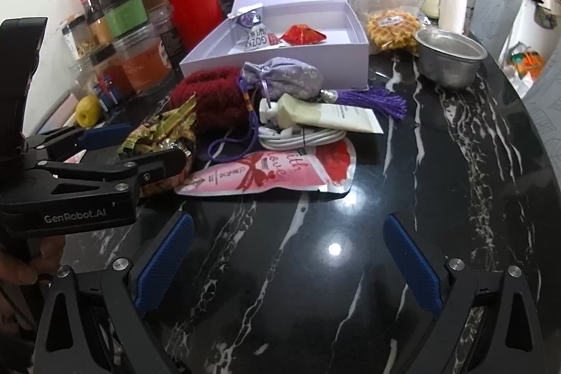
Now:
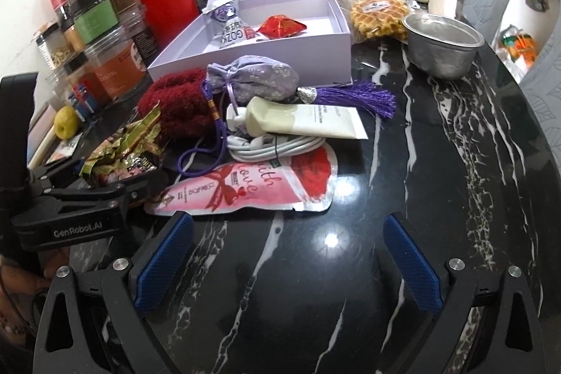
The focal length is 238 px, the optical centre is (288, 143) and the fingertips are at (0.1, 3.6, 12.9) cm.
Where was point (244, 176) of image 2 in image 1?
[274, 162]
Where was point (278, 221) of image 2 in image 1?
[304, 201]
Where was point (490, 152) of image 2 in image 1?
[490, 152]
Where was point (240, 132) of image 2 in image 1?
[270, 124]
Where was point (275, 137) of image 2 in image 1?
[303, 128]
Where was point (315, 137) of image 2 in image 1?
[338, 130]
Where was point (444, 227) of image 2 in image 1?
[448, 212]
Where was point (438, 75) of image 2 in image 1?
[444, 84]
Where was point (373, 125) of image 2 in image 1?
[387, 124]
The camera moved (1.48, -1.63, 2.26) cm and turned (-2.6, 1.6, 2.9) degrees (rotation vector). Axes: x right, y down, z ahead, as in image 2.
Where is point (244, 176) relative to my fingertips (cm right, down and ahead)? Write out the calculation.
Match in image 1: (274, 162)
Lens distortion: small
Without the rotation = (274, 162) rotated by (2.6, -1.6, -2.9) degrees = (268, 152)
Parallax in x = 268 - 244 = 24 px
Pixels from centre = 268 - 288 = -20 px
Depth = (focal length * move right - pixels from centre * move ahead) / parallax = (238 * 1.48 - (-20) * 2.26) / 24 = (352.24 - (-45.2)) / 24 = 397.44 / 24 = 16.6 cm
Right of the camera = (x - centre x) * depth / focal length = (244 - 288) * 16.6 / 238 = -3.1 cm
Down from the camera = (y - centre y) * depth / focal length = (176 - 143) * 16.6 / 238 = 2.3 cm
From the fingertips = (right, down, depth) - fingertips = (-3.1, 2.3, 16.6) - (0.1, 3.6, 12.9) = (-3.2, -1.3, 3.7) cm
Between the fingers? no
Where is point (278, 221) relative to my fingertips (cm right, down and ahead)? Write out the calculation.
Match in image 1: (304, 201)
Lens distortion: small
Without the rotation = (304, 201) rotated by (2.6, -1.6, -2.9) degrees = (300, 189)
Parallax in y = 189 - 221 = -32 px
Pixels from centre = 189 - 143 = 46 px
Depth = (focal length * move down - pixels from centre * move ahead) / parallax = (238 * (-1.63) - 46 * 2.26) / (-32) = (-387.94 - 103.96) / (-32) = -491.9 / (-32) = 15.4 cm
Right of the camera ≈ -0.7 cm
Down from the camera ≈ 5.2 cm
From the fingertips = (right, down, depth) - fingertips = (-0.7, 5.2, 15.4) - (0.1, 3.6, 12.9) = (-0.8, 1.6, 2.5) cm
Between the fingers? no
